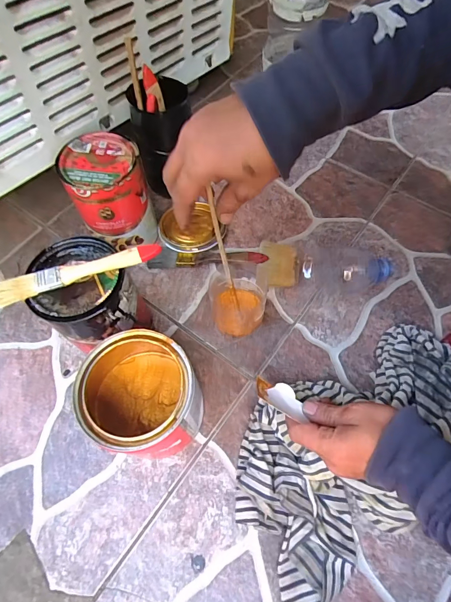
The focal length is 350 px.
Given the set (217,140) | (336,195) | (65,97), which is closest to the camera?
(217,140)

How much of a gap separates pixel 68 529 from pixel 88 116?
0.514 m

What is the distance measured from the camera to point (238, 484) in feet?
1.264

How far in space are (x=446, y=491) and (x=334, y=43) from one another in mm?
312

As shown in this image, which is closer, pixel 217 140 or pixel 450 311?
pixel 217 140

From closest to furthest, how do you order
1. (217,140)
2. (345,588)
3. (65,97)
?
1. (217,140)
2. (345,588)
3. (65,97)

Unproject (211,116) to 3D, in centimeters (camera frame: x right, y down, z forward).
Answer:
(-1.0, -13.4, 25.7)

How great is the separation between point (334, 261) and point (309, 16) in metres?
0.338

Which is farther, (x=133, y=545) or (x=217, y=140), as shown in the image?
(x=133, y=545)

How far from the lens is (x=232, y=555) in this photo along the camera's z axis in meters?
0.365

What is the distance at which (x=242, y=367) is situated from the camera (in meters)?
0.451

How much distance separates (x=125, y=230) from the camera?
1.587 ft

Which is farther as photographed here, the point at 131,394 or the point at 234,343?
the point at 234,343

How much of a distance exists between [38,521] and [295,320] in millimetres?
380

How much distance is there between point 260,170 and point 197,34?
17.77 inches

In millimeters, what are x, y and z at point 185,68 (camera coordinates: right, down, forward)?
(-66, -381, 580)

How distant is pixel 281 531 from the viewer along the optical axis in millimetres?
362

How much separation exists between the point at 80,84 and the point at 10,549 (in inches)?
21.67

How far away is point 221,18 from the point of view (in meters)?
0.582

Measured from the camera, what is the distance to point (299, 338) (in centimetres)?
46.9

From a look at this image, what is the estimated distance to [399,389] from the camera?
1.248ft

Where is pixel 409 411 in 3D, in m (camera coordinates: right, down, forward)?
(0.155, 0.093, 0.298)

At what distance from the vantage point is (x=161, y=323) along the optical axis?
482 millimetres
